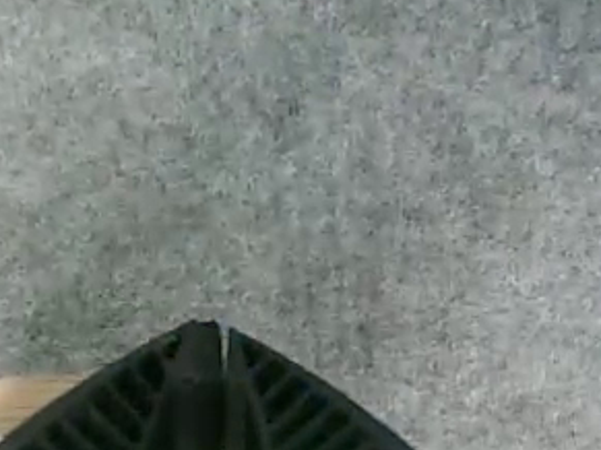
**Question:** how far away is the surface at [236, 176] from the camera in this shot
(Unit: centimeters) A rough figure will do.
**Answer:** About 22 cm

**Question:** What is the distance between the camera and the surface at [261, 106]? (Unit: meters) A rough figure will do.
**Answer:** About 0.22 m

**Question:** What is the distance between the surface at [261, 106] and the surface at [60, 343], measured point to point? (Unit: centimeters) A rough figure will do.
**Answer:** About 8 cm

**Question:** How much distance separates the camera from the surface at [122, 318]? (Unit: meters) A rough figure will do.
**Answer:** About 0.23 m

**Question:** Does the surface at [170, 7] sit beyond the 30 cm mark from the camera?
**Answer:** No

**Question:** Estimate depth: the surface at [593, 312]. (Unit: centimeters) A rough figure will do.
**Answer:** About 24 cm

